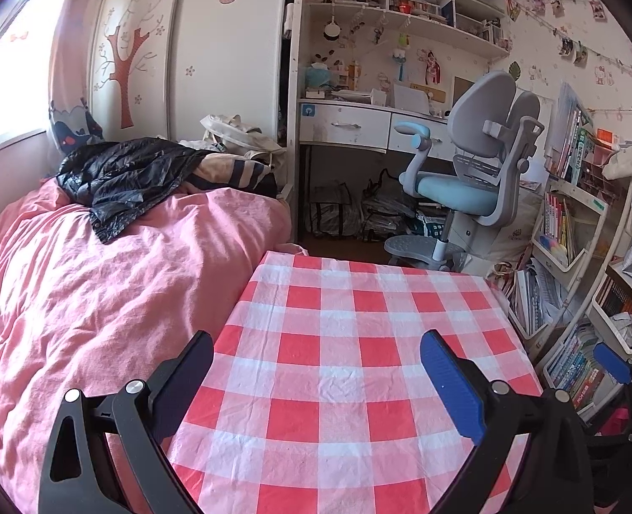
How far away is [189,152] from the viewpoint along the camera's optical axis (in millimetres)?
696

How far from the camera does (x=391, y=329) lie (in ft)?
1.250

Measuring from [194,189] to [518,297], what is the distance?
4.033ft

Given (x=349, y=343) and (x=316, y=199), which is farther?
(x=316, y=199)

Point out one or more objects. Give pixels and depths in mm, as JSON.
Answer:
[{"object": "black jacket", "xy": [121, 177], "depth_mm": 590}, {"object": "white desk", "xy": [346, 123], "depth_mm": 1052}, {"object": "pink duvet", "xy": [100, 282], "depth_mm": 321}]

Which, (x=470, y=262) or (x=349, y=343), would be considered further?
(x=470, y=262)

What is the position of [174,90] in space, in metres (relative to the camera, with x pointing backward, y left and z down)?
(-0.936, 0.699, -0.825)

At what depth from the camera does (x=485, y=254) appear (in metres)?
0.948

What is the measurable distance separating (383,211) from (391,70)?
3.102 feet

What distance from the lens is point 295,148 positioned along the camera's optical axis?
42.51 inches

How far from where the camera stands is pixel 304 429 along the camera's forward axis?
23.7 cm

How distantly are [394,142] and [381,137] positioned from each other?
64mm

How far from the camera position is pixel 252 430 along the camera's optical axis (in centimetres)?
22.9

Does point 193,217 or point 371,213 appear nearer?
point 193,217

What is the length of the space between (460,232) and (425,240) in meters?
0.206

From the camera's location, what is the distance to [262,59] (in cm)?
87.5

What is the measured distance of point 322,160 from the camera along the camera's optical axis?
1649 mm

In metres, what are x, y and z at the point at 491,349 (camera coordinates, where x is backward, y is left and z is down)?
(-0.335, -0.291, 0.151)
